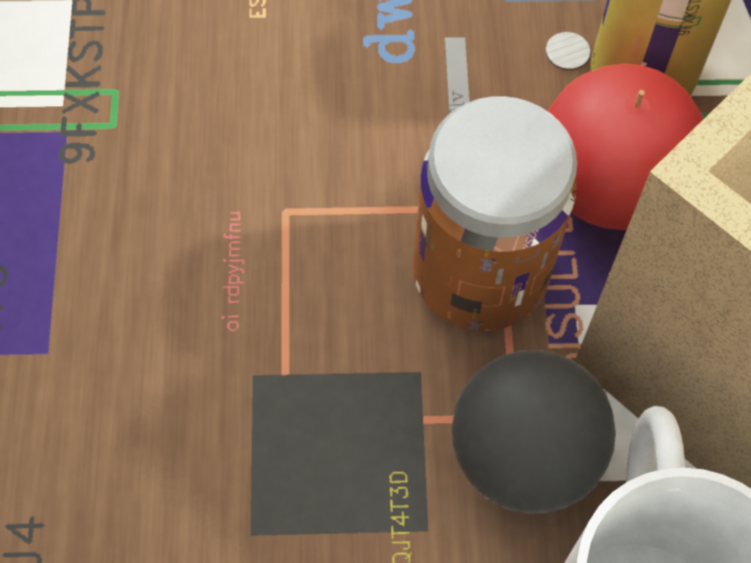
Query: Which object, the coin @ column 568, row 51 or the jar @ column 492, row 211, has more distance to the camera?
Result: The coin lies farther out.
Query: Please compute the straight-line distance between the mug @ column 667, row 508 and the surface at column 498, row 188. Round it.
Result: approx 0.14 m
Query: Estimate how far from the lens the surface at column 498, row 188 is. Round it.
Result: It's roughly 0.51 m from the lens.
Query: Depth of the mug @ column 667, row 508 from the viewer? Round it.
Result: 0.50 m from the camera.
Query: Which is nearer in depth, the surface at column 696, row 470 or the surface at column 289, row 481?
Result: The surface at column 696, row 470, it seems.
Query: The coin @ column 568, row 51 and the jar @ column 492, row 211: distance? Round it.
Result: It's about 0.19 m.
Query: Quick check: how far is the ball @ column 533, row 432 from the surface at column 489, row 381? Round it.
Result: Approximately 0.03 m.
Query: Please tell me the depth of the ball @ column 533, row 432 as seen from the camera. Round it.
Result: I'd estimate 0.51 m.
